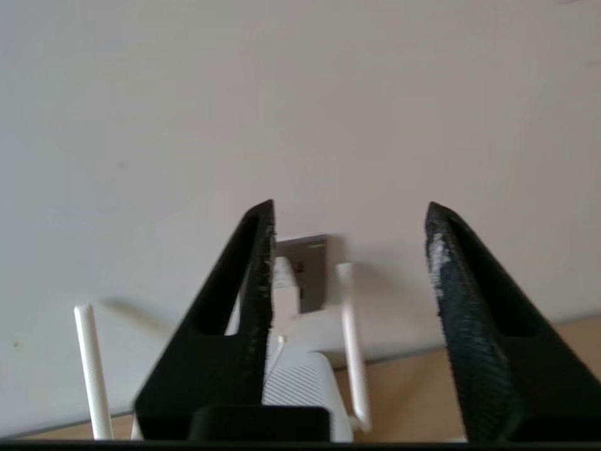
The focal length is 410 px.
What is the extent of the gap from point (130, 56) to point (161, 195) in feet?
0.366

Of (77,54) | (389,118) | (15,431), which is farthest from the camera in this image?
(15,431)

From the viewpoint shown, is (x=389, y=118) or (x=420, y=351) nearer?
(x=389, y=118)

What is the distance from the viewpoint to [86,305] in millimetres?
380

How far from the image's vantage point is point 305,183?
376mm

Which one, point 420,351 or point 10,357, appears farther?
point 420,351

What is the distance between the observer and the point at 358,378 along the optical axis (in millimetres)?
395

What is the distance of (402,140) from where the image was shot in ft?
1.231

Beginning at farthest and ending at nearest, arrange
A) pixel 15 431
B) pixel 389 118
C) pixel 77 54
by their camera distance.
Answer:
1. pixel 15 431
2. pixel 389 118
3. pixel 77 54

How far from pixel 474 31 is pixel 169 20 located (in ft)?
0.810

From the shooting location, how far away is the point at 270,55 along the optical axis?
12.57 inches

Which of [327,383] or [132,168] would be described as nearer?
[132,168]

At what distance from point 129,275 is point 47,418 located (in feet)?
0.678

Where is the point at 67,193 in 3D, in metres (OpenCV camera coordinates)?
(-0.190, -0.026, 0.338)

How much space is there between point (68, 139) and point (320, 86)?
0.202 metres

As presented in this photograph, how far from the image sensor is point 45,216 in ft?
1.126

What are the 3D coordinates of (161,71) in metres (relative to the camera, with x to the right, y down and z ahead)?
(-0.104, -0.116, 0.310)

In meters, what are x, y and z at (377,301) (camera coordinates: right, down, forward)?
(0.088, 0.087, 0.461)

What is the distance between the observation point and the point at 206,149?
343 mm

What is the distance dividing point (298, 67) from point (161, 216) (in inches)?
6.83

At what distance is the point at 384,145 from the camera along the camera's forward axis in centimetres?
37.4

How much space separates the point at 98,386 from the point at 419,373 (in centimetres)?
33.2

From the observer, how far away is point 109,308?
1.303ft
